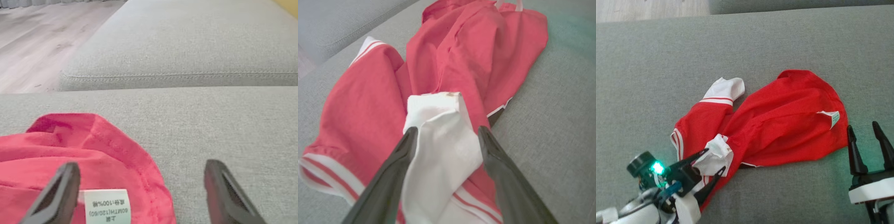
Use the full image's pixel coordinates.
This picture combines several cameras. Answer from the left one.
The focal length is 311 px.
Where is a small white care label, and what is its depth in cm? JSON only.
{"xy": [106, 219], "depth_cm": 15.8}
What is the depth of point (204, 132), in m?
0.28
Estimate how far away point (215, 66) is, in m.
0.54
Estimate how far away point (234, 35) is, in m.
0.61
